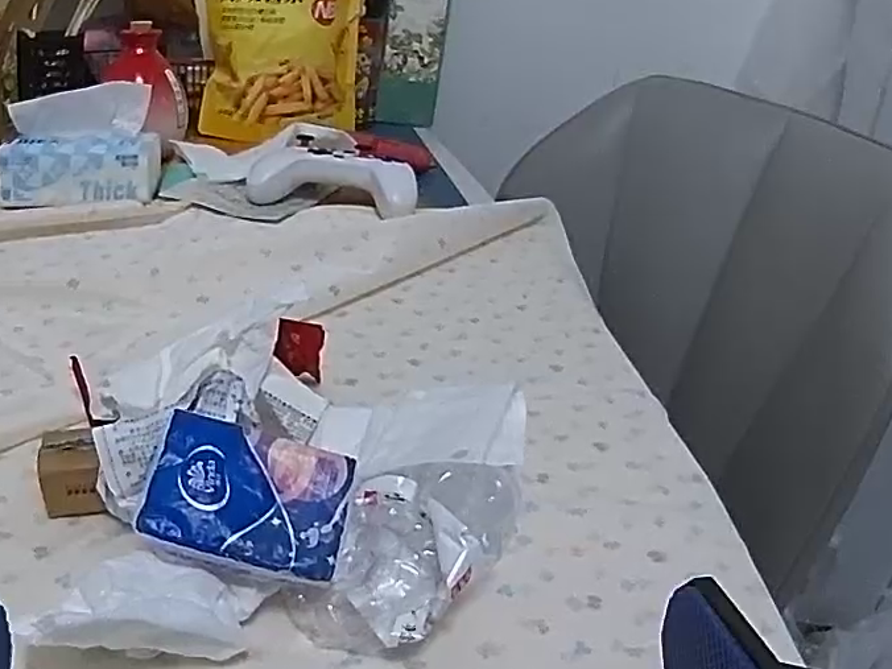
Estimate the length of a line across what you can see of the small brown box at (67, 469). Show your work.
True size: about 3.9 cm
Edges: (61, 430), (76, 518)
Apparent size = sqrt((76 - 61)^2 + (518 - 430)^2) = 89 px
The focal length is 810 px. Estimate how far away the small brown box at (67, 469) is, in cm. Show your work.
Depth = focal length * true size / apparent size = 810 * 3.9 / 89 = 35.5 cm
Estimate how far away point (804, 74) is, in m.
1.117
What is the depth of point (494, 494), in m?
0.328
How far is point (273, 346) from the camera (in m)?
0.392
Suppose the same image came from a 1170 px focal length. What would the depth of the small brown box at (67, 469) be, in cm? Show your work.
Depth = focal length * true size / apparent size = 1170 * 3.9 / 89 = 51.3 cm
